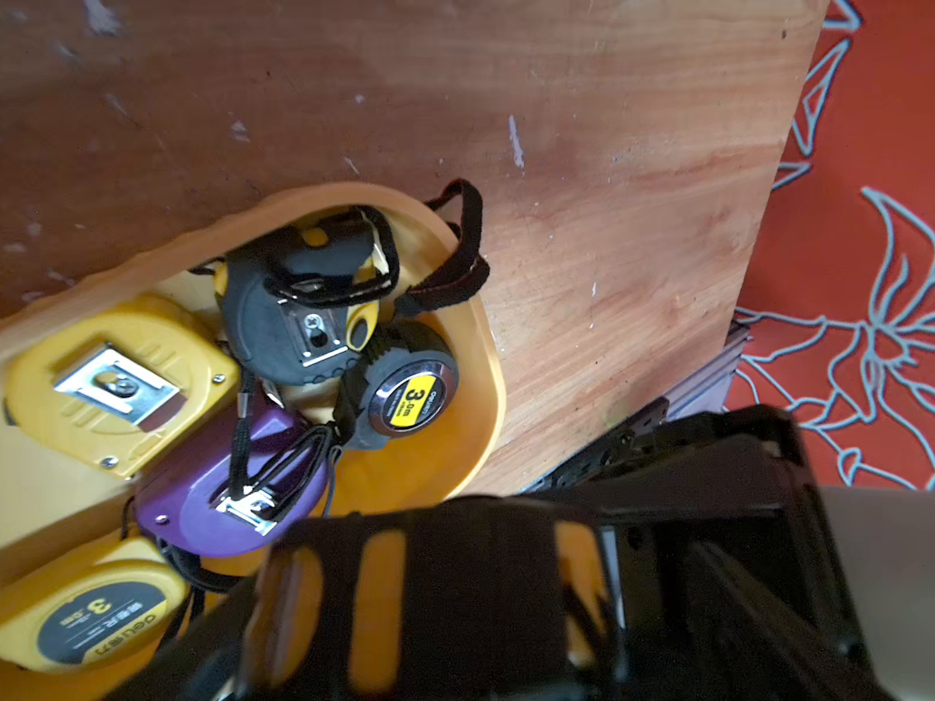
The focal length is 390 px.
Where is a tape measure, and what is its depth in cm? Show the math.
Location: (401, 385)
Endpoints: (354, 449), (436, 333)
Apparent size = √((436 − 354)² + (449 − 333)²) = 142 px
True size ≈ 7.1 cm
Distance from the camera = focal length × true size ÷ apparent size = 390 × 7.1 ÷ 142 = 19.5 cm
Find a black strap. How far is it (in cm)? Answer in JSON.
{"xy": [460, 276], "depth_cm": 16.4}
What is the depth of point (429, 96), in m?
0.191
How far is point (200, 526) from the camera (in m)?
0.176
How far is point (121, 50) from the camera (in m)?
0.127
